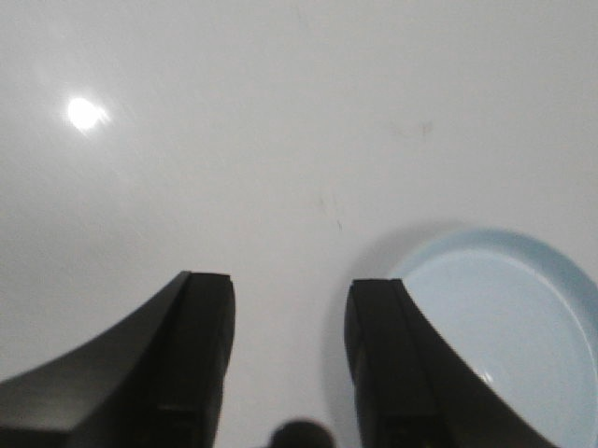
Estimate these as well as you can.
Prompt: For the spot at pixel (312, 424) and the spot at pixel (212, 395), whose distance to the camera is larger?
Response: the spot at pixel (312, 424)

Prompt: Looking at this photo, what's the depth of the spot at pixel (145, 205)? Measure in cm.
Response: about 27 centimetres

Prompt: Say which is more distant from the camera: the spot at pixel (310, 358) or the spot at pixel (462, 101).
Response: the spot at pixel (462, 101)

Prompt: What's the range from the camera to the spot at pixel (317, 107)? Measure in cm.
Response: about 30 centimetres

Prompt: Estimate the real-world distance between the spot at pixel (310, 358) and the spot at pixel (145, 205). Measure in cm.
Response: about 13 centimetres

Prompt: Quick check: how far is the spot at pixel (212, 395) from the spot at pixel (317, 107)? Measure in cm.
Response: about 24 centimetres

